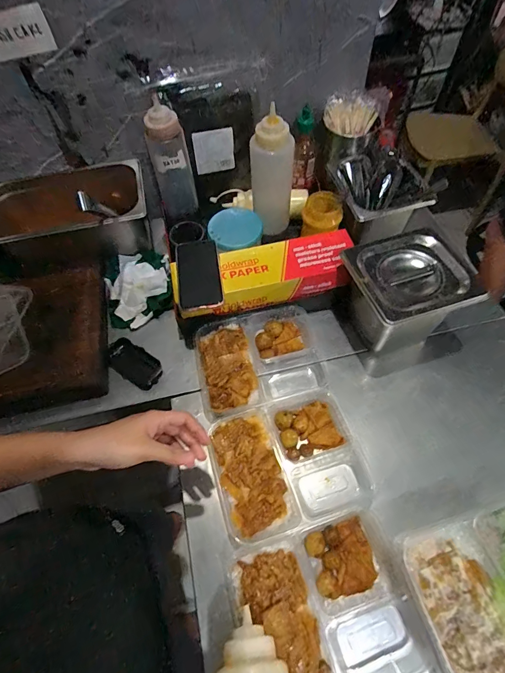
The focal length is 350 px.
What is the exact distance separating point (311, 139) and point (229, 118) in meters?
0.180

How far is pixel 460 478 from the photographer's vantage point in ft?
1.721

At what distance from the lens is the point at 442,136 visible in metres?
1.815

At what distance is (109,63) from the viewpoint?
22.42 inches

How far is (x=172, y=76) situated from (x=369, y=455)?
70.1 cm

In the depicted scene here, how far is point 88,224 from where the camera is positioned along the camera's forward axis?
63.1 centimetres

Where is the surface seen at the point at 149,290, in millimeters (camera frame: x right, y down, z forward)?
(-208, -94, 701)

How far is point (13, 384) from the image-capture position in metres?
0.593

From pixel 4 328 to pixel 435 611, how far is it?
30.94 inches

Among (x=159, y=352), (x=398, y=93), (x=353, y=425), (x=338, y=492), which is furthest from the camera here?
(x=398, y=93)

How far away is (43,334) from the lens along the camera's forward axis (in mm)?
647

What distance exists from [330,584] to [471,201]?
1913mm

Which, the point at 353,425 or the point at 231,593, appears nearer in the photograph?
the point at 231,593

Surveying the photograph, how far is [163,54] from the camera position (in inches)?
22.82

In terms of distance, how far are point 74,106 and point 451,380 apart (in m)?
0.814

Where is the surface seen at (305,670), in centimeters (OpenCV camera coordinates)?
(6.1, 38.3, 39.6)

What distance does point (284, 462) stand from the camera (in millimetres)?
531

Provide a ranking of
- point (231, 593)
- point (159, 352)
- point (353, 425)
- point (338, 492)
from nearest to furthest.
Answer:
point (231, 593) → point (338, 492) → point (353, 425) → point (159, 352)

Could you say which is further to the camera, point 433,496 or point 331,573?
point 433,496

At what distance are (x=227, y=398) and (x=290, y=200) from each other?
0.434m

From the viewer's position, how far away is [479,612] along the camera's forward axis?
0.383 meters

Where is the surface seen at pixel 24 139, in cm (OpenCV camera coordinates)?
(-41.7, -36.1, 63.3)

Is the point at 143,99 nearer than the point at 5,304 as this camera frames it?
Yes
